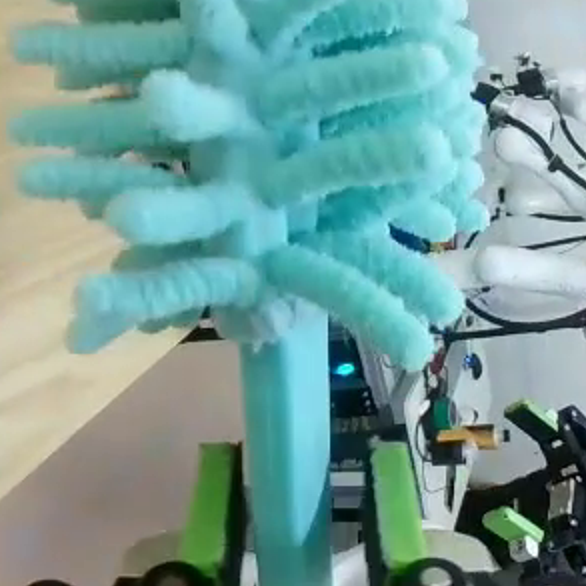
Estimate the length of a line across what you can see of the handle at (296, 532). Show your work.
True size ≈ 1.4 cm
Opposite edges: (252, 534), (328, 532)
Size in the image = √((328 − 252)² + (534 − 532)²) = 76 px
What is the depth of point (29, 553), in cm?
59.7
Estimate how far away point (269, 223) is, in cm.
10.4
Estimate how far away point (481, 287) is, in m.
1.926
